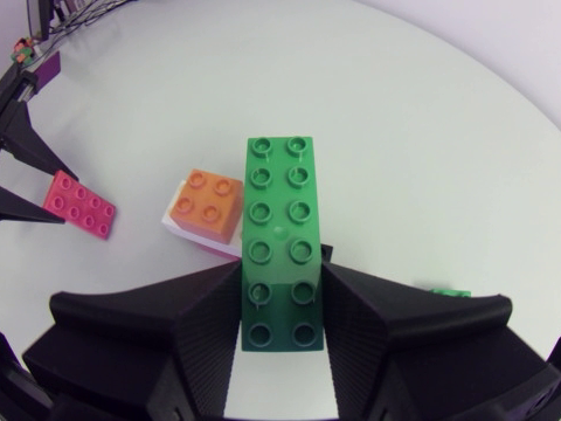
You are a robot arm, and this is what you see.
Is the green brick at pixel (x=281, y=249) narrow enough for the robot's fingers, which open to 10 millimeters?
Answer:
No.
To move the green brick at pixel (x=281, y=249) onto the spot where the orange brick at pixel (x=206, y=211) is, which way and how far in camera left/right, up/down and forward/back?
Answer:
Left: 38 millimeters, then up: 14 millimeters, then forward: 25 millimeters.
